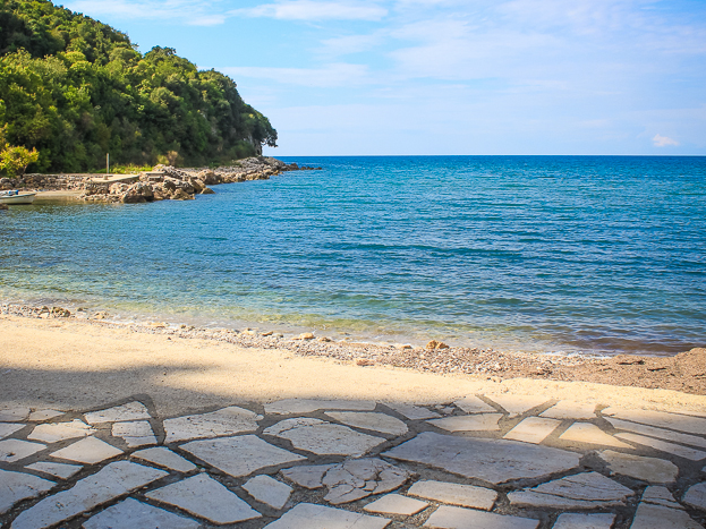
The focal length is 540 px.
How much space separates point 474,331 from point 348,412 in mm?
5445

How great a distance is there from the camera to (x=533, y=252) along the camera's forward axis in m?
18.1

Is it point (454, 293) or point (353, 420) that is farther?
point (454, 293)

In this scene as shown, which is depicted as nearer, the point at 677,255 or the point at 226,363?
the point at 226,363

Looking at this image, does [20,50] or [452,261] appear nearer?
[452,261]

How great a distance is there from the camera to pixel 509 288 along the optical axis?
12.5m

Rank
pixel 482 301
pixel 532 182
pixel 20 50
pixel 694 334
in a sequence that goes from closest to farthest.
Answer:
pixel 694 334 → pixel 482 301 → pixel 20 50 → pixel 532 182

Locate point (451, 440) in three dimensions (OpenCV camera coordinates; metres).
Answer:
(0.67, 1.19, 3.70)

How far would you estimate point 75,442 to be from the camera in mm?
3399

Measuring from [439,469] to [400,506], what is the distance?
534 millimetres

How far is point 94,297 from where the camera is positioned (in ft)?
35.7

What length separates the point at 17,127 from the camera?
141 ft

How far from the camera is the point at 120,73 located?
67.5 m

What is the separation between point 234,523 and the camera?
8.39ft

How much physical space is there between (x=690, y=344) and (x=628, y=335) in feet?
2.79

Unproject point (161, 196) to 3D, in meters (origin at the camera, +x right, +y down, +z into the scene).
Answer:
(-14.32, -5.08, 39.63)

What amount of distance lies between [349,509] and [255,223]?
78.6 feet

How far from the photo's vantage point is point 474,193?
159 feet

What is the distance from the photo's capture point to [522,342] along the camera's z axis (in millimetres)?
8672

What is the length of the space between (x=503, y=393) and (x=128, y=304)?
26.4 ft

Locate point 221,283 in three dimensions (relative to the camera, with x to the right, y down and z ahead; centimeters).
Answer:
(-312, 46, 1262)

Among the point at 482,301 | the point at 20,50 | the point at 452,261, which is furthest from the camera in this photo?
the point at 20,50

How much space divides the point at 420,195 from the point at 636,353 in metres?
38.3
